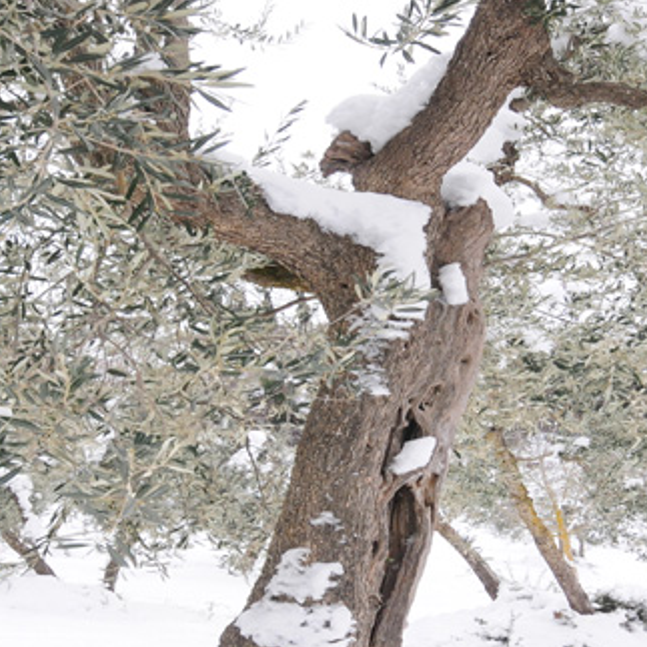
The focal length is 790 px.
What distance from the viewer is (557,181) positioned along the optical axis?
6.34 meters

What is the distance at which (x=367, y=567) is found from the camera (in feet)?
11.3

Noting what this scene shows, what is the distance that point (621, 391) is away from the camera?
5.79 meters

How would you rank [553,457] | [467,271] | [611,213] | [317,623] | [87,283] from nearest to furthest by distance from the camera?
[87,283]
[317,623]
[467,271]
[611,213]
[553,457]

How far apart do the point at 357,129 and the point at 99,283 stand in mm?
1842

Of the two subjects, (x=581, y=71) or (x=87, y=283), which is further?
(x=581, y=71)

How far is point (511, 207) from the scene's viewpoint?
4.35 metres

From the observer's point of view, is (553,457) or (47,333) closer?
(47,333)

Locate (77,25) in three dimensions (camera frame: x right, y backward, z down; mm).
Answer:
(-579, -2107, -699)

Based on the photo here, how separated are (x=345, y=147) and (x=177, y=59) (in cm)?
193

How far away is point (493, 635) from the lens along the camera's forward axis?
38.4ft

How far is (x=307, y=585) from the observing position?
332cm

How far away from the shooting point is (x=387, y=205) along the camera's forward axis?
3643 mm

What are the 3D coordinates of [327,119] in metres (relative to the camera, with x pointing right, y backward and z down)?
(0.04, -4.20, -1.00)

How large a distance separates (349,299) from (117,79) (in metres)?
1.74

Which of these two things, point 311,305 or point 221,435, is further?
point 311,305

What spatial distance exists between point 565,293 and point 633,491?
23.0ft

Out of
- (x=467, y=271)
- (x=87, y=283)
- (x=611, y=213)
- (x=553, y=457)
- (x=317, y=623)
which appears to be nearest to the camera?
(x=87, y=283)

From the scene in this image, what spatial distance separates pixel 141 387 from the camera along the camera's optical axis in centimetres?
245

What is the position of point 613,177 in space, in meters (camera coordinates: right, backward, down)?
(2.16, -5.85, -1.05)

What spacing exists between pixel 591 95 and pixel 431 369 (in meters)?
1.63

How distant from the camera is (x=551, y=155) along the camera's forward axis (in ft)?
21.1

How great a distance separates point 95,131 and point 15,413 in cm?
78
